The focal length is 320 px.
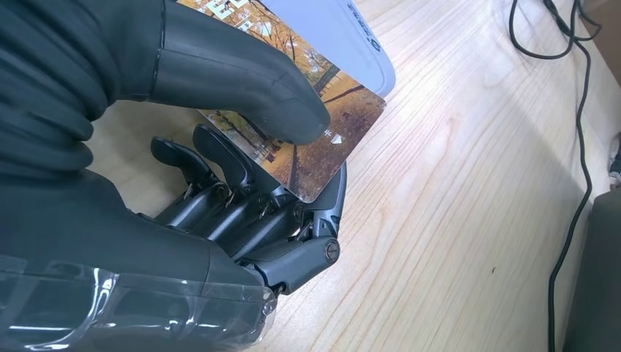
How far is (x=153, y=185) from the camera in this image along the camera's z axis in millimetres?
166

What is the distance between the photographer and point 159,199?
0.543ft

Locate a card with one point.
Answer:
(321, 139)

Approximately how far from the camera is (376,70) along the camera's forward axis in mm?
261

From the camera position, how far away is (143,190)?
0.163 m

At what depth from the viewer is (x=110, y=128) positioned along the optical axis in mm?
161

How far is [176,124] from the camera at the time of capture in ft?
0.582

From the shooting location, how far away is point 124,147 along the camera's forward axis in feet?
0.534

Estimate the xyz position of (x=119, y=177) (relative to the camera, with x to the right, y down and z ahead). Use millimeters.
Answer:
(-97, -1, 159)

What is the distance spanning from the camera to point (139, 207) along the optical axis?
16.1 cm
